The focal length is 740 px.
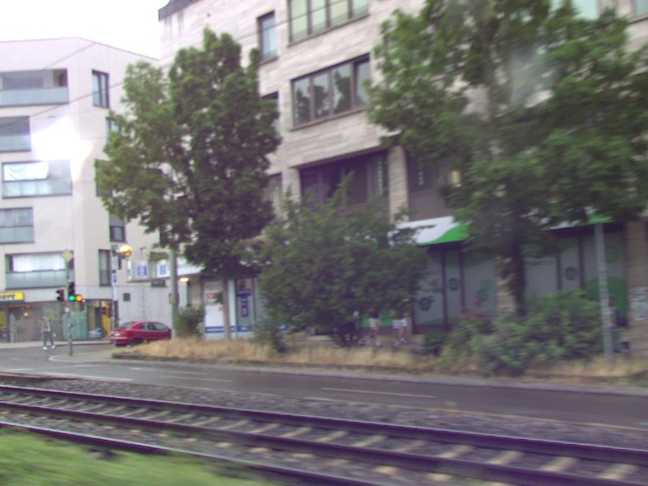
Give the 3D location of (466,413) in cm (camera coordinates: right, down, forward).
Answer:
(203, 236, 1040)

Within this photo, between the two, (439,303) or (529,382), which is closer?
(529,382)

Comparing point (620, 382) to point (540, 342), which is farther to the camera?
point (540, 342)

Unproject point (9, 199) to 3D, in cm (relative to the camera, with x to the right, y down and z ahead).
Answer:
(-2012, -262, 4848)

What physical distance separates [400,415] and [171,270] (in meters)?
19.5

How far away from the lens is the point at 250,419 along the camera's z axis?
37.3ft

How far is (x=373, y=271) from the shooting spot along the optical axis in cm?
1923

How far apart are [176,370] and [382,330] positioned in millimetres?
7528

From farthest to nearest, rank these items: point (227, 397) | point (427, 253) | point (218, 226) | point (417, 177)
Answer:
point (417, 177), point (218, 226), point (427, 253), point (227, 397)

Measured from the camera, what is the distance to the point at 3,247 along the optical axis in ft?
158

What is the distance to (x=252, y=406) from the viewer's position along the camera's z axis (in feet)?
41.1

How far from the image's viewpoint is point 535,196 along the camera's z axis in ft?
50.8

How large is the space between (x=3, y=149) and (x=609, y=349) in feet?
142

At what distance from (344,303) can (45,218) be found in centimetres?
3404

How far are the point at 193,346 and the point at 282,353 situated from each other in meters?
4.08

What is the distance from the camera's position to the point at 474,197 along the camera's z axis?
668 inches

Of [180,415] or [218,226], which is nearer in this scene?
[180,415]

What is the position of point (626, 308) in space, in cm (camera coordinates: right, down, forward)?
(828, 174, 2014)

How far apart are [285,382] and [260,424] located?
6376 mm

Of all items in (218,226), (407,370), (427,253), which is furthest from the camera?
(218,226)

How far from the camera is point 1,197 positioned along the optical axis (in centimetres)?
4854

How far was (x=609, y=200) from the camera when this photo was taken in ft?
52.5

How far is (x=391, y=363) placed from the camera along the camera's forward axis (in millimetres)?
18736
